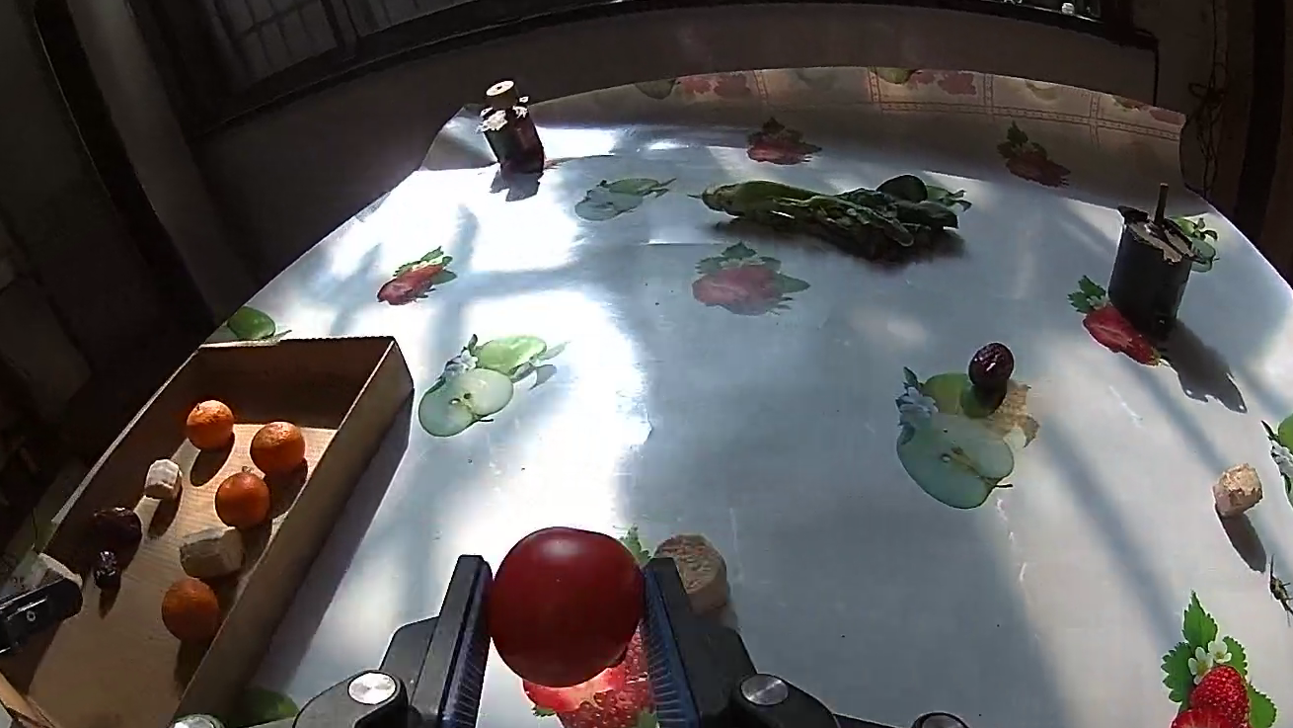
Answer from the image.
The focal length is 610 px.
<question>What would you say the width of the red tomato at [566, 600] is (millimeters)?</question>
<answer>28mm</answer>
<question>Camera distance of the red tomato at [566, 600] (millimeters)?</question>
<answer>102mm</answer>
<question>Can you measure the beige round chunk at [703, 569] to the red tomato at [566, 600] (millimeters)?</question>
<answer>120mm</answer>
